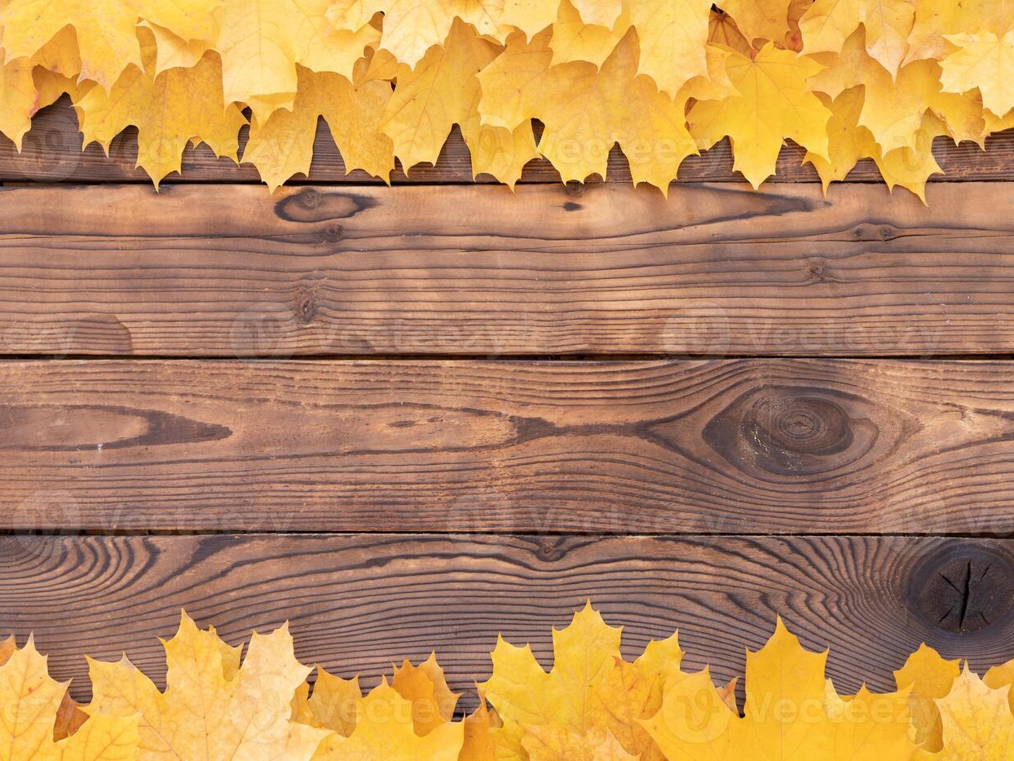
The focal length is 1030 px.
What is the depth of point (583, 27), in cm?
54.6
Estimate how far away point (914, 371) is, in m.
0.587
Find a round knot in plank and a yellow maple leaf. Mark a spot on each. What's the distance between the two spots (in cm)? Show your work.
Round knot in plank: at (791, 431), depth ≈ 58.5 cm
Yellow maple leaf: at (587, 112), depth ≈ 56.9 cm
Gap across the image ≈ 21.4 cm
Depth gap = 58.5 - 56.9 = 1.6 cm
Distance = sqrt(gap across the image^2 + depth gap^2) = sqrt(21.4^2 + 1.6^2) = 21.5 cm
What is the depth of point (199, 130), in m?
0.583
